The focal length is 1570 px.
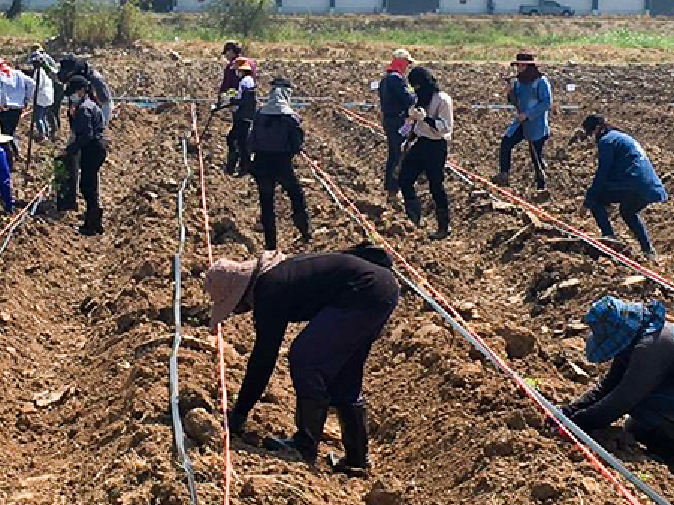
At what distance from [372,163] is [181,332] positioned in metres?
9.92

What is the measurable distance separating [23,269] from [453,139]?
1063 cm

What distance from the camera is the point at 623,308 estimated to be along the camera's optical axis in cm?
756

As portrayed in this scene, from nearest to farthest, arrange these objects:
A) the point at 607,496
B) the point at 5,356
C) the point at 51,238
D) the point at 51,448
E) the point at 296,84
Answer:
1. the point at 607,496
2. the point at 51,448
3. the point at 5,356
4. the point at 51,238
5. the point at 296,84

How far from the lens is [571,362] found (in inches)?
365

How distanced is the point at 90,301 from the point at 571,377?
392cm

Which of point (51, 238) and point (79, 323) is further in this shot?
point (51, 238)

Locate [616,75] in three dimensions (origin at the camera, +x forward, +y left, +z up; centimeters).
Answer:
(3451, -604, 384)

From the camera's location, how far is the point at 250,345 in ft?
32.7

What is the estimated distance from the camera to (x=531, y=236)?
12.9 metres

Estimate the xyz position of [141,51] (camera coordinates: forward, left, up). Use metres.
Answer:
(38.37, 4.79, 4.92)

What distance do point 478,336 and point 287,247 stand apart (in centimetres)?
391

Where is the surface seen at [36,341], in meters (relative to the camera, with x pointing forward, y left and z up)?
(10.33, 1.99, -0.59)

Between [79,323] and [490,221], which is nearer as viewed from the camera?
[79,323]

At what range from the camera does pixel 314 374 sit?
23.7 feet

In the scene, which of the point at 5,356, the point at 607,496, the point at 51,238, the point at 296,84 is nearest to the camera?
the point at 607,496

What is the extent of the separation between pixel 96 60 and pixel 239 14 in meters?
10.5

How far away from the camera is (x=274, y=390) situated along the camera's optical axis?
29.3 ft

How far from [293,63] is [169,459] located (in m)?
30.2

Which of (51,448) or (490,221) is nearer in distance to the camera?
(51,448)

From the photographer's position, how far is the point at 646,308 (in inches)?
304

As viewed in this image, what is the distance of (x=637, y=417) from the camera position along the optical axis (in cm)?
775

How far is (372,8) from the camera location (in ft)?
222
